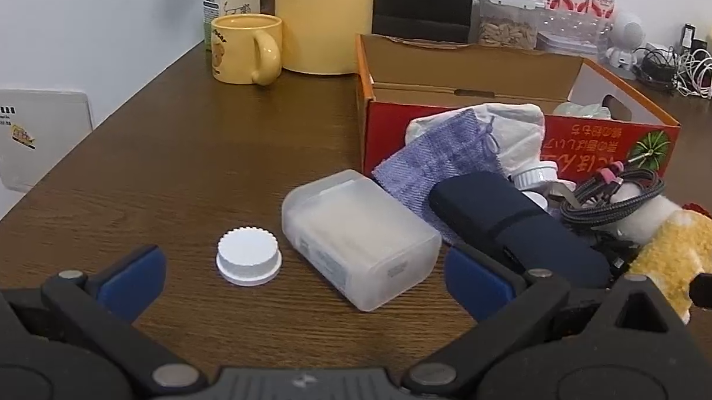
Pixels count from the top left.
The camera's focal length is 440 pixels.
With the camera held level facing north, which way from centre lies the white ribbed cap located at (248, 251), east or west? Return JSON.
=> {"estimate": "west"}
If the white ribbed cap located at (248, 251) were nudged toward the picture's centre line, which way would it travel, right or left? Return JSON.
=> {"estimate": "right"}
